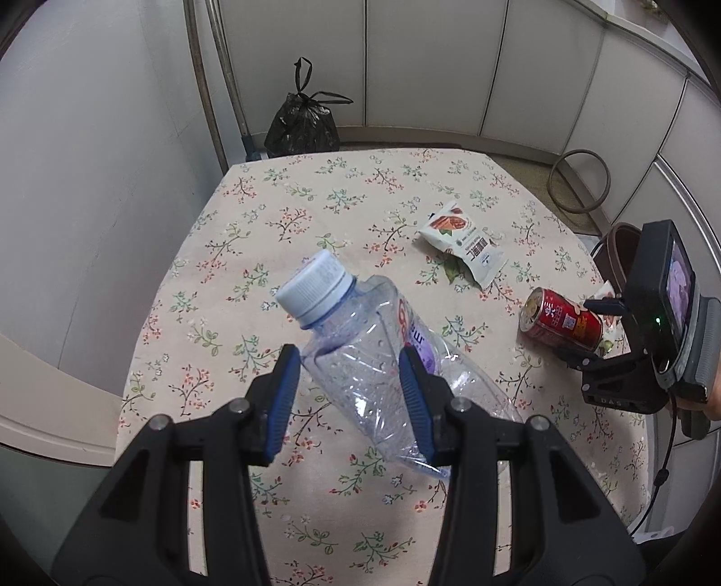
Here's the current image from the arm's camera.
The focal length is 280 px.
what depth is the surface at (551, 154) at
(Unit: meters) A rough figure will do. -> 0.77m
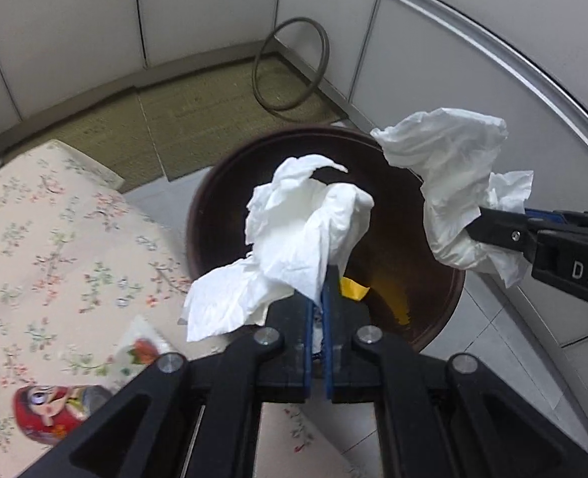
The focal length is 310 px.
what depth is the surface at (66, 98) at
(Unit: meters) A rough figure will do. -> 0.59m
